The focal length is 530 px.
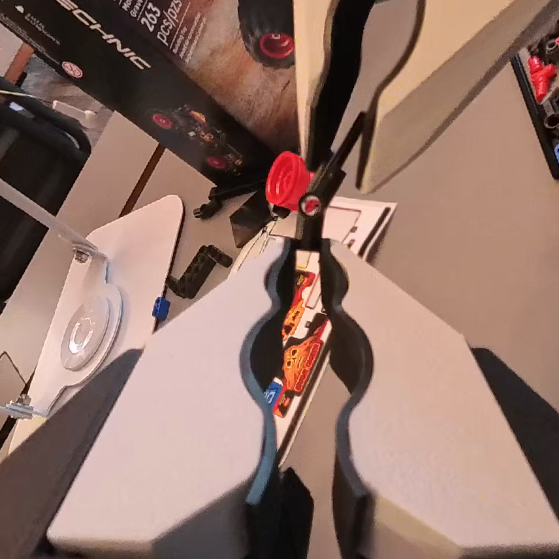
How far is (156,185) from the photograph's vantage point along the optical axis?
1.542ft

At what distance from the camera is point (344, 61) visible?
127 mm

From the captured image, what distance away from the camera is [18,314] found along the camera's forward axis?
0.567 m

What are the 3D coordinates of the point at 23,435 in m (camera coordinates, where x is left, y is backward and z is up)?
(0.205, -0.435, -0.128)

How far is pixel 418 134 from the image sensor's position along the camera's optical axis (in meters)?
0.122

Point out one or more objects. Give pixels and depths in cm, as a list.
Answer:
- small red bush (283,178): 31.0 cm
- thin black axle (312,218): 13.7 cm

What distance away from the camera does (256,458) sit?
2.90 inches

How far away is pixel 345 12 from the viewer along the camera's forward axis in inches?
4.79

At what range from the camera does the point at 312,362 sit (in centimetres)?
26.0

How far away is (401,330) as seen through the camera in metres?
0.098
